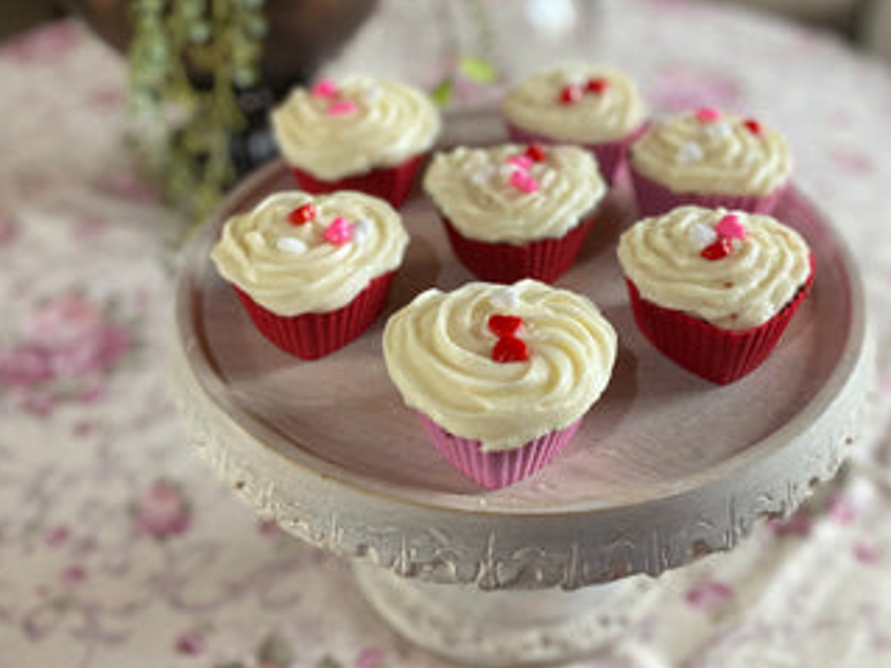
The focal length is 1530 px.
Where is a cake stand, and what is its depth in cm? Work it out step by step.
Pixel: (560, 515)
Opposite edges: (191, 437), (850, 443)
Size in pixels = √((850 - 191)² + (443 - 437)²) = 659 px
Physical size ≈ 24.2 cm
Distance from the camera = focal length · physical size / size in pixels = 1530 · 24.2 / 659 = 56.2 cm
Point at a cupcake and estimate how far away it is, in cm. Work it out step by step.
Pixel: (501, 373)
Opposite edges: (389, 373), (610, 373)
Size in pixels = 610 - 389 = 221 px
Physical size ≈ 8.0 cm
Distance from the camera = focal length · physical size / size in pixels = 1530 · 8.0 / 221 = 55.4 cm
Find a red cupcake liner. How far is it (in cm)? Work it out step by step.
Pixel: (713, 339)
Opposite edges: (638, 325), (777, 339)
Size in pixels = √((777 - 638)² + (339 - 325)²) = 140 px
Physical size ≈ 5.4 cm
Distance from the camera = focal length · physical size / size in pixels = 1530 · 5.4 / 140 = 59.0 cm
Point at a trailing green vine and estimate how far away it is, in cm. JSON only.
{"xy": [196, 12], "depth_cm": 71.5}
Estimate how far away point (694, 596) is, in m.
0.669
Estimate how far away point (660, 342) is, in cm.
60.3
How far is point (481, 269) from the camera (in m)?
0.642
